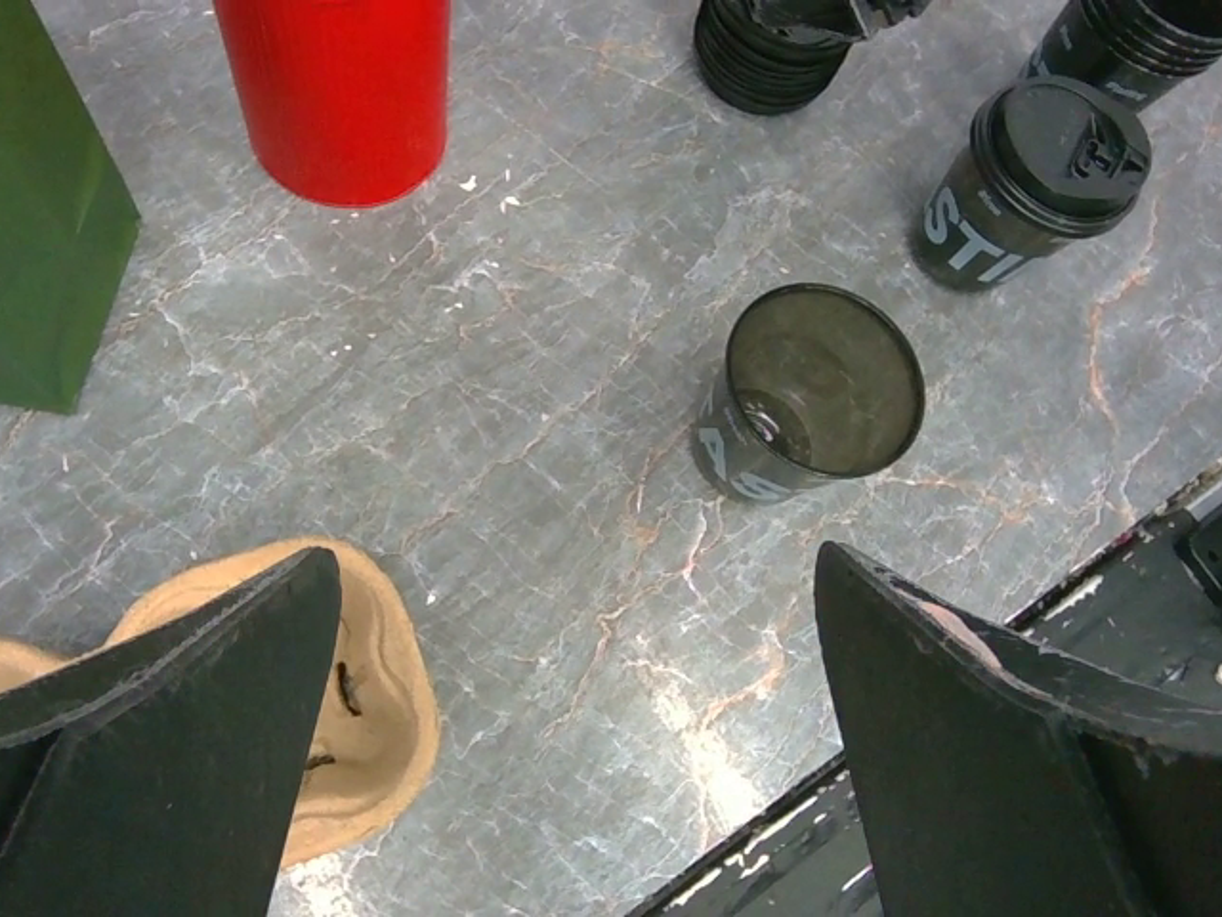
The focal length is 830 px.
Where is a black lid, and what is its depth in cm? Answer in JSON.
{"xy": [1068, 134], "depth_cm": 40.5}
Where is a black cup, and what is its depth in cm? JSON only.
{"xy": [1039, 186], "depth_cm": 39.0}
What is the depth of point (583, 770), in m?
0.37
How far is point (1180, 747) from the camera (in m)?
0.06
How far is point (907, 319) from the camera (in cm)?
47.7
